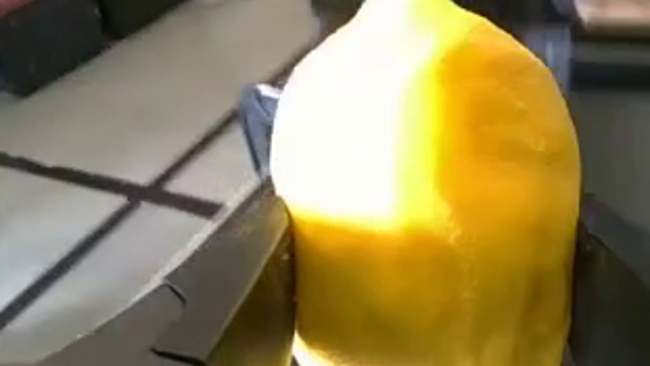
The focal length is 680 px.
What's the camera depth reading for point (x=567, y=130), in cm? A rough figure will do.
10
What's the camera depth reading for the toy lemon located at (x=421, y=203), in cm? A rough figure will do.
9
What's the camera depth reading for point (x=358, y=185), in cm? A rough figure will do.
9
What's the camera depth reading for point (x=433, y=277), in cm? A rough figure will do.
9
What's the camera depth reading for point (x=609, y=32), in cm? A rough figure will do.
55
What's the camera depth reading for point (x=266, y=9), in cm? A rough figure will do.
334
